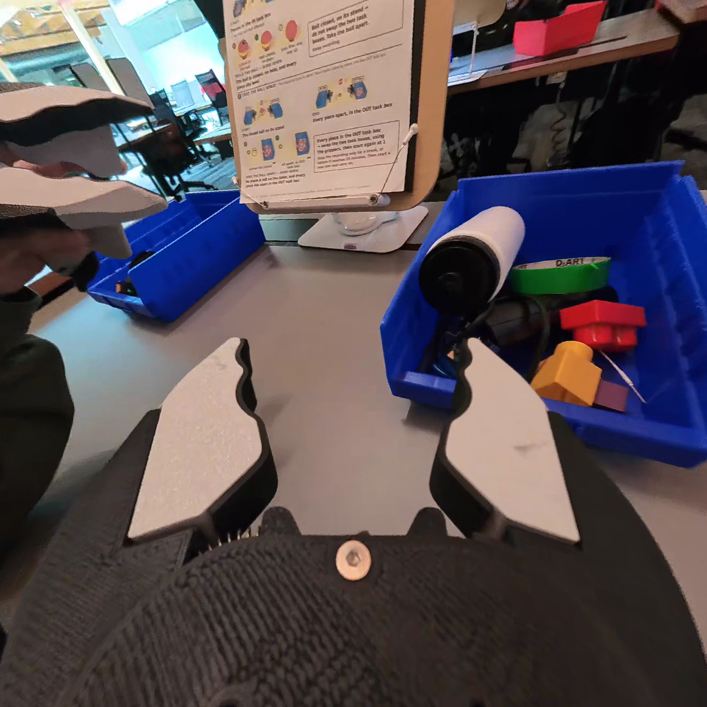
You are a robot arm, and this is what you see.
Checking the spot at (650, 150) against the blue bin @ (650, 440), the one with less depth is the blue bin @ (650, 440).
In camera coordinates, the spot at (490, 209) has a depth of 37.2cm.
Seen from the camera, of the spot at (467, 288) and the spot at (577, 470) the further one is the spot at (467, 288).
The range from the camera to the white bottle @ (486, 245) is 23.9cm.
